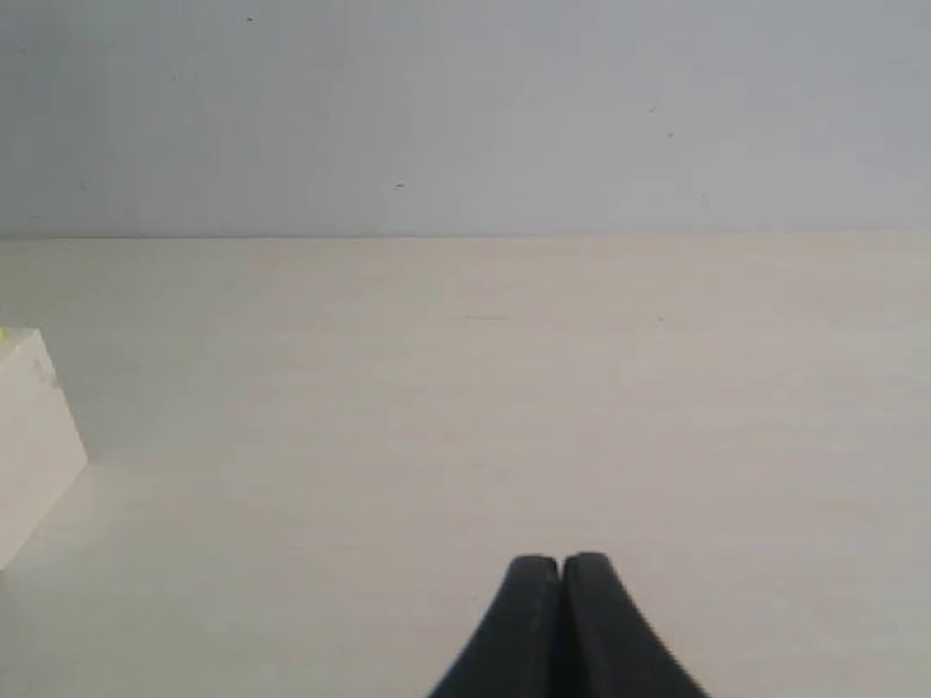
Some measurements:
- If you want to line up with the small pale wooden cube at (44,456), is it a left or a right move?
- My answer: left.
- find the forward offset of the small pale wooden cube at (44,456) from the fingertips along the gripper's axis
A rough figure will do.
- About 27cm along the axis.
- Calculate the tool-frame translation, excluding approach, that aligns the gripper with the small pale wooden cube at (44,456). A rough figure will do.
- Go 24cm left and 10cm down.
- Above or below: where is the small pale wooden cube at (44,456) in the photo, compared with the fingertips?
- In the photo, the small pale wooden cube at (44,456) is above the fingertips.
